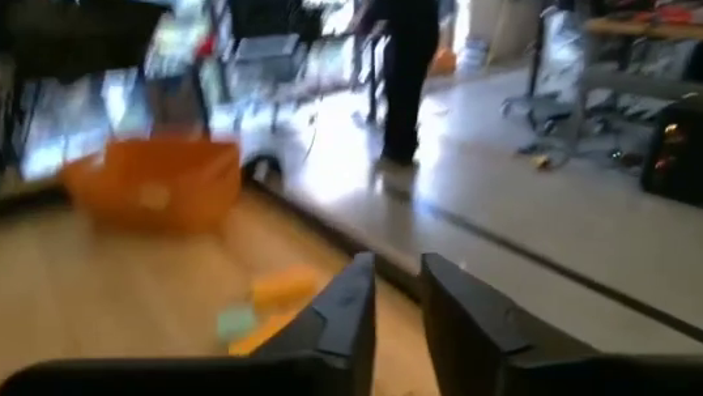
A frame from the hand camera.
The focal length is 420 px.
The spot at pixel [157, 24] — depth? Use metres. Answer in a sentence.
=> The camera sees the spot at pixel [157, 24] at a depth of 0.307 metres.
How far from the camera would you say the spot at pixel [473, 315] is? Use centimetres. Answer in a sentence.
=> Relative to the camera, the spot at pixel [473, 315] sits at a depth of 7.0 centimetres.
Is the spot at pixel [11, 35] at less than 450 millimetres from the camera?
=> yes
